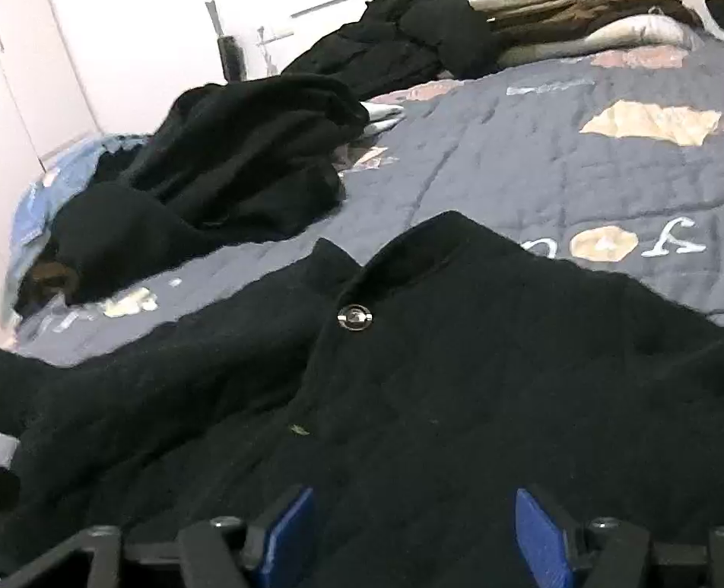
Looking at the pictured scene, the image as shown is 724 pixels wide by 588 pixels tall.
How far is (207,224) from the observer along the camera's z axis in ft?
2.46

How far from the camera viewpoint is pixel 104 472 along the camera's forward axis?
30.9 centimetres

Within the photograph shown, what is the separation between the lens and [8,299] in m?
1.21

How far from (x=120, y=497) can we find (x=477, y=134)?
2.461ft

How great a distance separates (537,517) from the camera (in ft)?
0.35

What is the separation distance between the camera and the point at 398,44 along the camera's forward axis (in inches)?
56.04

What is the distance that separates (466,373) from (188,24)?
2217 millimetres

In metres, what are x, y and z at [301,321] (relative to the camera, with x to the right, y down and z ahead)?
(-0.039, 0.017, 0.367)

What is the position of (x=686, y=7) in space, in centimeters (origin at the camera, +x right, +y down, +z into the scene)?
(89.7, -87.0, 129.0)

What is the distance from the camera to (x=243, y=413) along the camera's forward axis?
33.0 cm

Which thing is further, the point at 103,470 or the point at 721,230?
the point at 721,230

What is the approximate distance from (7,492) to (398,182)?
2.073 ft

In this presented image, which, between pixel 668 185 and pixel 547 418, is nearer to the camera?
pixel 547 418

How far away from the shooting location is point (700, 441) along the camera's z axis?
0.17 meters

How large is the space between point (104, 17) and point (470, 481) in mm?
2594

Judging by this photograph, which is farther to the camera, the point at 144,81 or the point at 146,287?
the point at 144,81

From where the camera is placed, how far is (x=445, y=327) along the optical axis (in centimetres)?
32.4

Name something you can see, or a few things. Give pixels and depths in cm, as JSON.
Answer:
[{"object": "jacket", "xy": [461, 401], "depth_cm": 27.1}]
